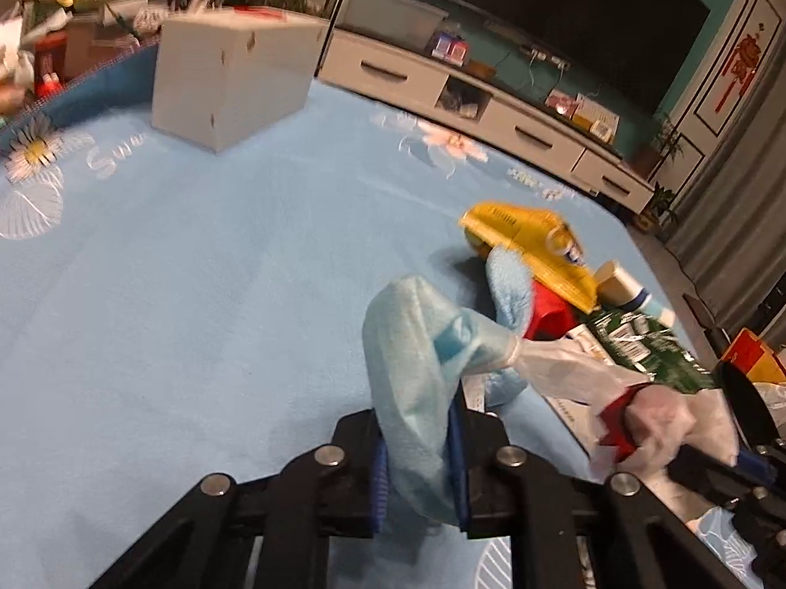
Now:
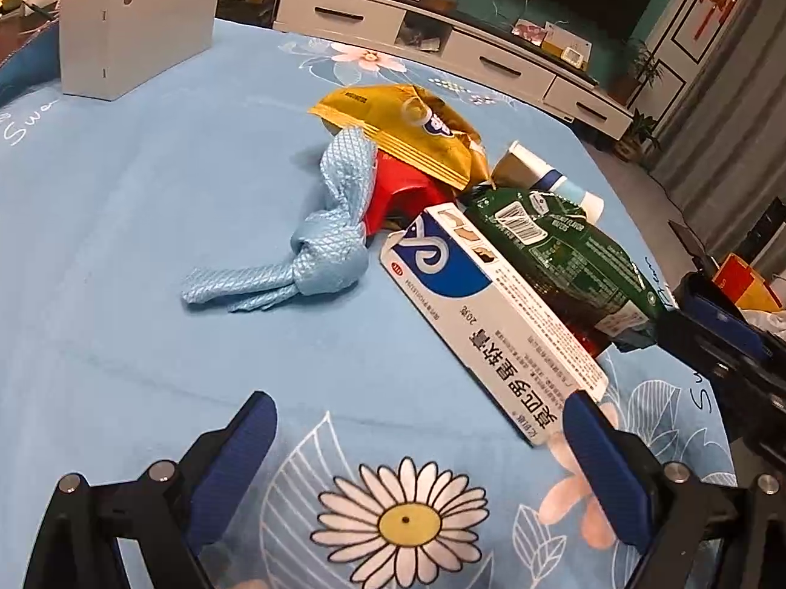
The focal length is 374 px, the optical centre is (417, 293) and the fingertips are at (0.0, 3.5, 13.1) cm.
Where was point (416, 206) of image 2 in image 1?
[557, 328]
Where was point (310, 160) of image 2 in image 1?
[447, 264]
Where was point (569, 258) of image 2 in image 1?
[666, 374]
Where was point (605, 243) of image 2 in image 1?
[691, 362]
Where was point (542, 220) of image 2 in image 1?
[644, 340]
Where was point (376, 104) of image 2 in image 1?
[524, 228]
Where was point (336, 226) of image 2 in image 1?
[511, 348]
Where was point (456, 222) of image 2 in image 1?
[589, 344]
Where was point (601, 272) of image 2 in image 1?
[688, 385]
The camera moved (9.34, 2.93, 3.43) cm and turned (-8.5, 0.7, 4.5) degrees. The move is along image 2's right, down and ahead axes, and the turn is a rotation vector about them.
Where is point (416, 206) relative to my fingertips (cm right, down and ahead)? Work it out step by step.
Same point in image 1: (557, 328)
Lens distortion: small
With the camera's turn undone = (557, 328) rotated by (8.5, -0.7, -4.5) degrees = (552, 262)
Disparity in x = 552 - 416 = 136 px
Pixels from centre = 552 - 417 = 135 px
Depth = (focal length * move right - pixels from centre * move ahead) / disparity = (374 * 9.34 - 135 * 3.43) / 136 = (3493.16 - 463.05) / 136 = 3030.11 / 136 = 22.3 cm
Right of the camera = (x - centre x) * depth / focal length = (416 - 417) * 22.3 / 374 = -0.1 cm
Down from the camera = (y - centre y) * depth / focal length = (206 - 293) * 22.3 / 374 = -5.2 cm
Offset = (right, down, depth) - fingertips = (-0.1, -5.2, 22.3) - (0.0, 3.5, 13.1) = (-0.1, -8.7, 9.2) cm
If I closed now, would that point be between the fingertips? no
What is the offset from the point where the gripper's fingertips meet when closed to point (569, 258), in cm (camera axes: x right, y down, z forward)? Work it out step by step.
Same point in image 1: (666, 374)
Lens distortion: too large to triangulate
Estimated depth ≈ 18.6 cm
Right of the camera ≈ 8.1 cm
Down from the camera ≈ -1.8 cm
Offset = (right, down, depth) - fingertips = (8.1, -1.8, 18.6) - (0.0, 3.5, 13.1) = (8.1, -5.3, 5.5) cm
If I closed now, would that point be between the fingertips? no
